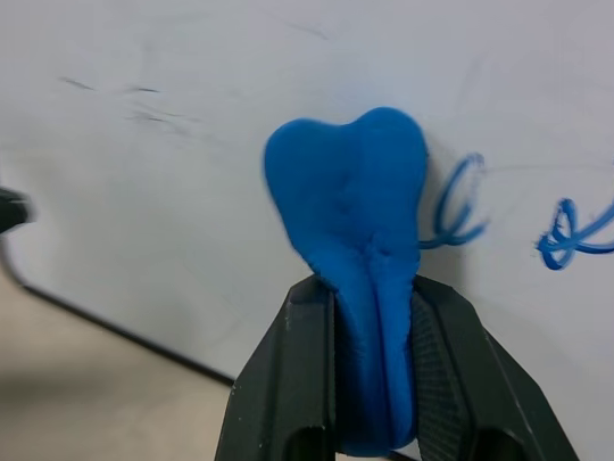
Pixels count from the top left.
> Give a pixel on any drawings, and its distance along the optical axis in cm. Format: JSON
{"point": [581, 239], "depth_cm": 10}
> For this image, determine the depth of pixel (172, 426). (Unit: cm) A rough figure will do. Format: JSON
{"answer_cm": 15}
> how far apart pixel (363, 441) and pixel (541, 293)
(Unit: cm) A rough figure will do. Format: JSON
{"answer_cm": 6}
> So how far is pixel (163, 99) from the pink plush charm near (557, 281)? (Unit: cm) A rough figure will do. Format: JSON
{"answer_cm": null}
